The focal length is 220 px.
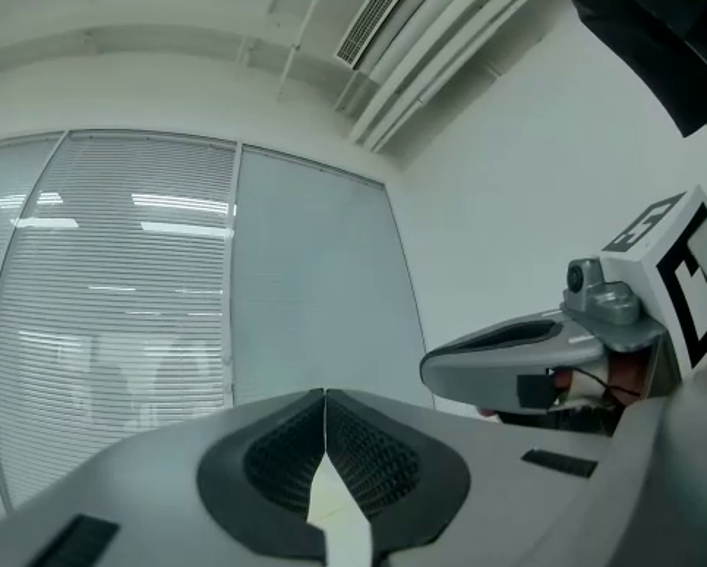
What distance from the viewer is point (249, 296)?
905 mm

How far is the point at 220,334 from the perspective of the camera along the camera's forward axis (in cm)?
77.1

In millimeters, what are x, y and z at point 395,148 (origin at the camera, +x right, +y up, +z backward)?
(449, 1348, -2030)

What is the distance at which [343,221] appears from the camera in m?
1.412

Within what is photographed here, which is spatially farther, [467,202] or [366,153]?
[366,153]

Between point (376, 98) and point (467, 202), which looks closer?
point (467, 202)

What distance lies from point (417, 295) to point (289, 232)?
38.15 inches

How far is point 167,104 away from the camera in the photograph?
942 millimetres

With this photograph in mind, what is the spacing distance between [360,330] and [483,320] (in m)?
0.717

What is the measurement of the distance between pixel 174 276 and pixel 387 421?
39.58 inches

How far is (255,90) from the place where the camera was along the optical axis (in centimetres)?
147.0

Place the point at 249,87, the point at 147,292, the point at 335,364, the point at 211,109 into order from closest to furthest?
the point at 147,292
the point at 335,364
the point at 211,109
the point at 249,87

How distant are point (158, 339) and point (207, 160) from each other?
101.0 cm

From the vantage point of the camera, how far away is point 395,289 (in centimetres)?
144.5

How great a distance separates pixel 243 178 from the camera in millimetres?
1109

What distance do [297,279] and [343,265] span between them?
30.4 cm

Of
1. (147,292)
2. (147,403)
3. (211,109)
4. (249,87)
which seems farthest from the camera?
(249,87)

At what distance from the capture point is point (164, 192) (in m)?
0.817

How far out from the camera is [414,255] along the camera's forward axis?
163.6cm

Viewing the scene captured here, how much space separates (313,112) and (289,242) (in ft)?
5.142

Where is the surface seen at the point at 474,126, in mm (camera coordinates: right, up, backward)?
(953, 1183, -1399)

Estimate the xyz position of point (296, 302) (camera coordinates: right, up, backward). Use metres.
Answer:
(-0.270, -0.091, -1.023)

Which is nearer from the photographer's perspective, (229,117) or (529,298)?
(529,298)
